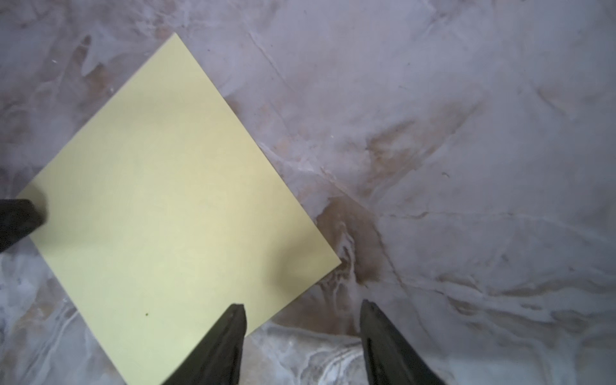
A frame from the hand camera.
The depth of the paper at <166, 200> is 12.1 cm.
The point at <206, 233> and the paper at <166, 200> are 2.9 cm apart.
The distance from the camera to the point at <266, 361> comes out to 11.8 cm.
Between the point at <266, 361> and the point at <425, 139>, the distance is 13.7 cm.
The estimated depth of the point at <206, 233> from the camera is 11.9 cm.
The point at <425, 139> has a depth from the camera of 10.5 cm.
The depth of the point at <142, 99> is 12.0 cm.
